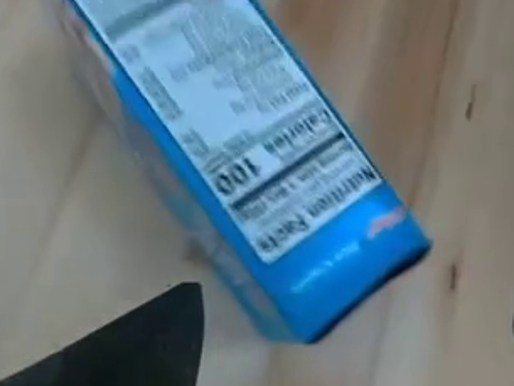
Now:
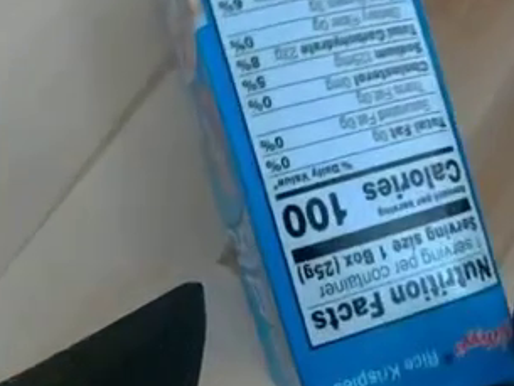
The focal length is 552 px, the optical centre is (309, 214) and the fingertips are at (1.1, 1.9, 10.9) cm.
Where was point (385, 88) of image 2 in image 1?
[257, 76]
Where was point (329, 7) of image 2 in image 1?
[199, 34]
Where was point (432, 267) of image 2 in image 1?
[331, 184]
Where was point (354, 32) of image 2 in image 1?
[223, 45]
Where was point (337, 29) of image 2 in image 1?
[210, 47]
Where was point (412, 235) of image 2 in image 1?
[309, 167]
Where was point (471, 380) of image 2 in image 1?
[388, 255]
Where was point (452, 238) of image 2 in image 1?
[339, 160]
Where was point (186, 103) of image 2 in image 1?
[120, 146]
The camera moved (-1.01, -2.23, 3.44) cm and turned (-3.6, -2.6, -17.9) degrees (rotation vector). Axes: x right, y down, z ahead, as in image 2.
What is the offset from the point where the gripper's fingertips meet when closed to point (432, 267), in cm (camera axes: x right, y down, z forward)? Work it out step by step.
In image 1: (331, 184)
Lens distortion: small
Without the rotation = (331, 184) rotated by (3.6, 2.6, 17.9) degrees = (370, 162)
Shift in y = 162 - 267 = -105 px
Pixels from centre = 162 - 214 = -52 px
Depth = (focal length * move down - pixels from centre * move ahead) / shift = (552 * (-2.23) - (-52) * 3.44) / (-105) = (-1230.96 - (-178.88)) / (-105) = -1052.08 / (-105) = 10.0 cm
Right of the camera = (x - centre x) * depth / focal length = (432 - 309) * 10.0 / 552 = 2.2 cm
Down from the camera = (y - centre y) * depth / focal length = (267 - 214) * 10.0 / 552 = 1.0 cm
Offset = (right, down, depth) - fingertips = (2.2, 1.0, 10.0) - (1.1, 1.9, 10.9) = (1.1, -0.9, -0.9) cm
Would the fingertips close on that exact spot? maybe
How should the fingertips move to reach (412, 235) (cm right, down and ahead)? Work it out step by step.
In image 1: (309, 167)
Lens distortion: small
Without the rotation = (309, 167) rotated by (3.6, 2.6, 17.9) degrees = (354, 138)
Shift in y = 138 - 235 = -97 px
Pixels from centre = 138 - 214 = -76 px
Depth = (focal length * move down - pixels from centre * move ahead) / shift = (552 * (-2.23) - (-76) * 3.44) / (-97) = (-1230.96 - (-261.44)) / (-97) = -969.52 / (-97) = 10.0 cm
Right of the camera = (x - centre x) * depth / focal length = (412 - 309) * 10.0 / 552 = 1.9 cm
Down from the camera = (y - centre y) * depth / focal length = (235 - 214) * 10.0 / 552 = 0.4 cm
Offset = (right, down, depth) - fingertips = (1.9, 0.4, 10.0) - (1.1, 1.9, 10.9) = (0.8, -1.5, -0.9) cm
Would the fingertips close on that exact spot? maybe
